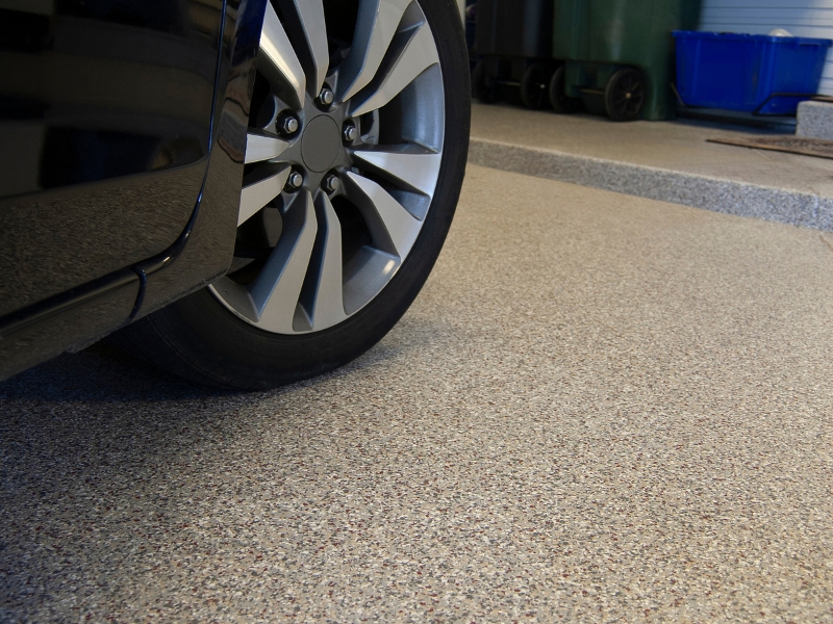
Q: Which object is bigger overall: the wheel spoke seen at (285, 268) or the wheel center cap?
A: the wheel spoke
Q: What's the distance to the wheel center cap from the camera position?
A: 1.57 metres
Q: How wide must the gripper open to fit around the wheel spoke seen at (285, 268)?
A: 0.05 metres
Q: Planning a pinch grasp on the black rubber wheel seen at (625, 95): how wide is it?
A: 0.19 metres
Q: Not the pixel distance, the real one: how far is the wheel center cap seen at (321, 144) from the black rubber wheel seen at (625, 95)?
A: 3.07 metres
